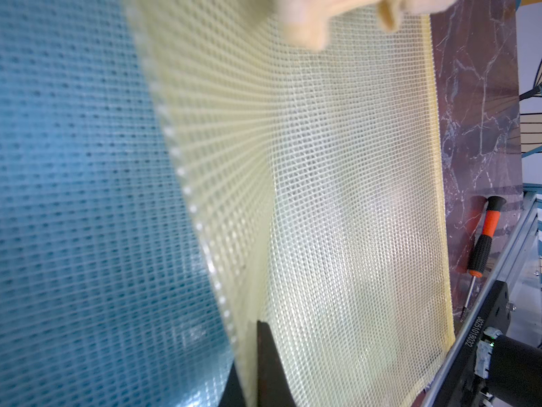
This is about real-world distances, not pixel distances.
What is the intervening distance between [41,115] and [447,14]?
0.971 ft

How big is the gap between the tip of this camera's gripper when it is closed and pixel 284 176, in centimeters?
6.4

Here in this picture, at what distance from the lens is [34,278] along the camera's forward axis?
6.1 centimetres

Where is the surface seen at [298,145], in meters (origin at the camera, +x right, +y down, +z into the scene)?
(0.013, -0.026, 0.110)

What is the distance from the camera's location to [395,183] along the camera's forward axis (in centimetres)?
16.3

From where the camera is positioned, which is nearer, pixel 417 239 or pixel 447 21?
pixel 417 239

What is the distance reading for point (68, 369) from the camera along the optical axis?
0.07 meters

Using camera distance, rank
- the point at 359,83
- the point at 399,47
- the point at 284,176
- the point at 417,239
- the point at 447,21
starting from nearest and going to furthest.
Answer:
the point at 284,176 → the point at 359,83 → the point at 399,47 → the point at 417,239 → the point at 447,21

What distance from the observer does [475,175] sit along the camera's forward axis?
270 mm

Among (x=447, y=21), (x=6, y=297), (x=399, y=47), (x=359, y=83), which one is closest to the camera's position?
(x=6, y=297)

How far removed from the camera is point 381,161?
15.1cm

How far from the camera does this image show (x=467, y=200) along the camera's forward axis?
0.26 metres

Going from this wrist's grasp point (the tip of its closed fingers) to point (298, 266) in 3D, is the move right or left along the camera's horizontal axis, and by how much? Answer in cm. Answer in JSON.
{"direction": "right", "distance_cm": 2.1}

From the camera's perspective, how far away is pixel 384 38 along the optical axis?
145 mm

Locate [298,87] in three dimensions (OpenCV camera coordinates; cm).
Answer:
(1.3, -5.1, 10.7)

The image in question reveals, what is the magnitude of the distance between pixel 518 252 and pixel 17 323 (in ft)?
1.85

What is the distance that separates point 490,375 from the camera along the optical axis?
26.2 centimetres

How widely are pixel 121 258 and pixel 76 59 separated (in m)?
0.06

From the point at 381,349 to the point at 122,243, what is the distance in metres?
0.18

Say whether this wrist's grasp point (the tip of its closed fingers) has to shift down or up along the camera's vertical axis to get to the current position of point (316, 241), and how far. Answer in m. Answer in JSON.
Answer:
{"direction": "up", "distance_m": 0.031}

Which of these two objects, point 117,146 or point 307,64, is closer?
point 117,146

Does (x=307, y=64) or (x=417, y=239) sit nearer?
(x=307, y=64)

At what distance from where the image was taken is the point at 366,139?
0.458 ft

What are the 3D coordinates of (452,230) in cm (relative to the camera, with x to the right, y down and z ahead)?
(18.0, 2.5, 24.0)

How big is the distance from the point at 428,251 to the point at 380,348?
0.291 ft

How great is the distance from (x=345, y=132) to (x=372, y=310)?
111 mm

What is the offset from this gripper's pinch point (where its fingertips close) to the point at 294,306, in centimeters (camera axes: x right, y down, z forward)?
(1.8, 0.0, 2.5)
